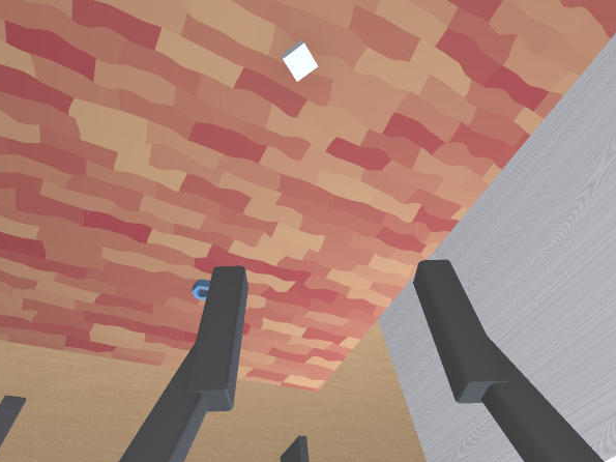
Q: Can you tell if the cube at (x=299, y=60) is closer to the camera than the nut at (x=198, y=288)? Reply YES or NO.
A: YES
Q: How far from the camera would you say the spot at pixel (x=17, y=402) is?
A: 209.4 centimeters
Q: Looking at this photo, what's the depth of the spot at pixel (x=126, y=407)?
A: 231.6 centimeters
